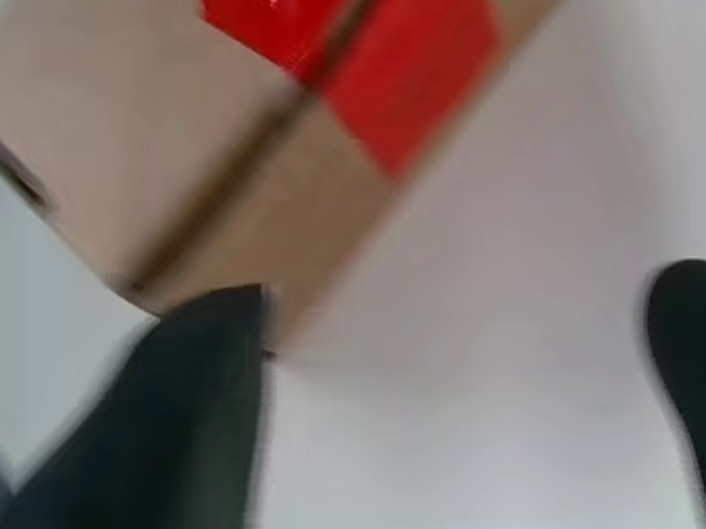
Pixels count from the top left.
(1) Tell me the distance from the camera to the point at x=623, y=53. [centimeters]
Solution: 19.1
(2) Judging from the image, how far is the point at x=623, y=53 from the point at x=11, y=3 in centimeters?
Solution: 14.2
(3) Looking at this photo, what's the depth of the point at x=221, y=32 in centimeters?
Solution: 15.9
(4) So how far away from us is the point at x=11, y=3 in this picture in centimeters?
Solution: 18.6
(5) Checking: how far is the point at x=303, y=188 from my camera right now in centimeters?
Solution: 16.6
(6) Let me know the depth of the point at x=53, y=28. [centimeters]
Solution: 17.9
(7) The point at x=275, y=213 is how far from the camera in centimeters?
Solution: 16.5
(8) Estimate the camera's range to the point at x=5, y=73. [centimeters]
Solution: 18.0
